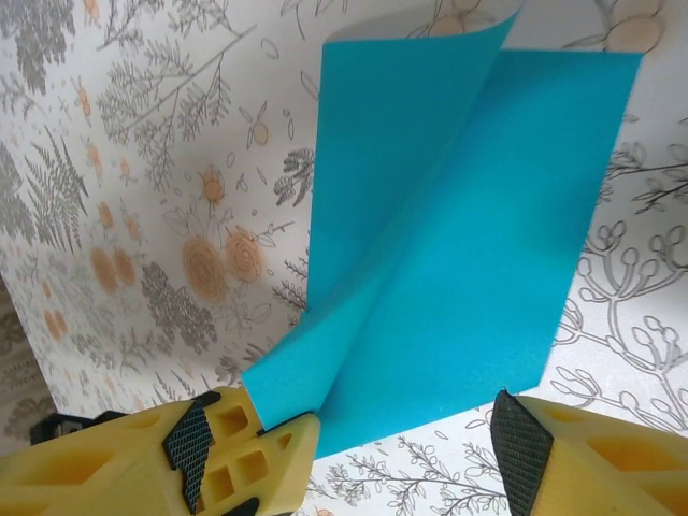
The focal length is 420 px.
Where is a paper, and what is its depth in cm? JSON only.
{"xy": [464, 149], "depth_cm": 12.5}
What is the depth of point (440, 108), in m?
0.13
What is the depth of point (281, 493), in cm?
15.0
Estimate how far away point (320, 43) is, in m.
0.15
